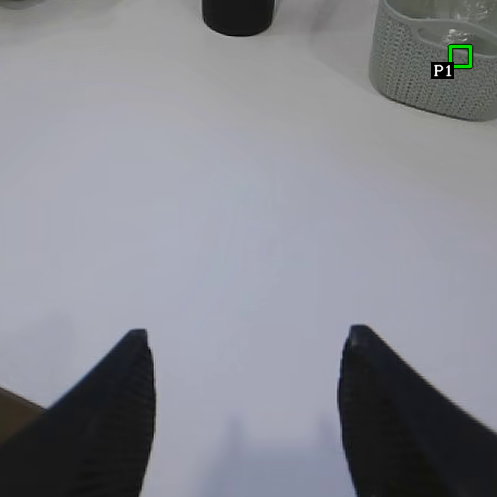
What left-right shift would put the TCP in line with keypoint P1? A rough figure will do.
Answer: right by 0.19 m
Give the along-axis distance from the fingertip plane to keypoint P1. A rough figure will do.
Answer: 0.37 m
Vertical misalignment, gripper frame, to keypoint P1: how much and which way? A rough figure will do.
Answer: up by 0.02 m
